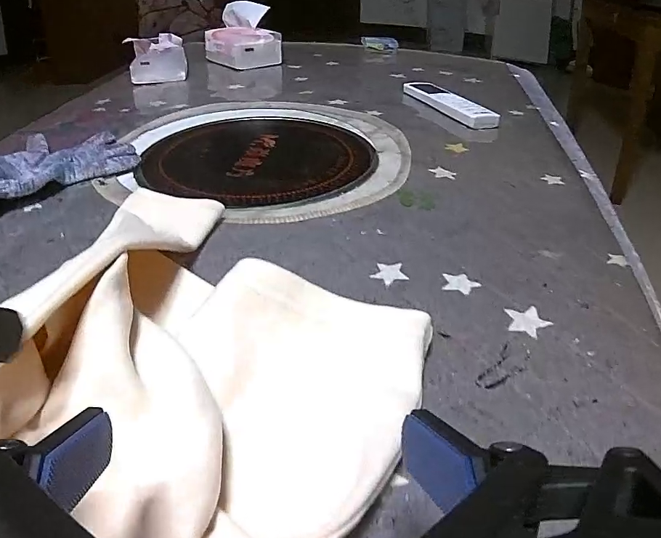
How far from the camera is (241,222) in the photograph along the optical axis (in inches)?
15.84

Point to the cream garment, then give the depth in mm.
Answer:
(256, 400), 246 mm

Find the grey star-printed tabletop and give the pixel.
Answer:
[511,233]

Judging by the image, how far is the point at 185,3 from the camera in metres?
3.792

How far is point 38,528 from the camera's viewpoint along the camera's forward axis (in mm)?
59

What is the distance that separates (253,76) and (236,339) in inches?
24.15

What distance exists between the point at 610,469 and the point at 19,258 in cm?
39.0

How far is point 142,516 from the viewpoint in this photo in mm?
168

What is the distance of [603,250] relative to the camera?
1.282ft

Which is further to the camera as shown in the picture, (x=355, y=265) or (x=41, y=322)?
(x=355, y=265)

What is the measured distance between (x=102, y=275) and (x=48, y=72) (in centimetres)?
415.5

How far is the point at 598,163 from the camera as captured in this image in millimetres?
2383

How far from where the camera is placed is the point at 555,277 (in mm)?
356

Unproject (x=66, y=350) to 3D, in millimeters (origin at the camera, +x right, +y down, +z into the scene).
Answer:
(-119, 37, 222)

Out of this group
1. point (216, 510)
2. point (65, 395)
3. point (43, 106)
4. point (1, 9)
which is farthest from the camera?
point (1, 9)

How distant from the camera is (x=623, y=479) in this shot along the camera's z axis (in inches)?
3.07

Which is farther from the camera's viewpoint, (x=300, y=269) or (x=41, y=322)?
(x=300, y=269)

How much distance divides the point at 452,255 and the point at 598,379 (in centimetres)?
13.8

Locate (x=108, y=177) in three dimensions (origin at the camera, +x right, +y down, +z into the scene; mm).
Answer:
(-207, -88, 474)
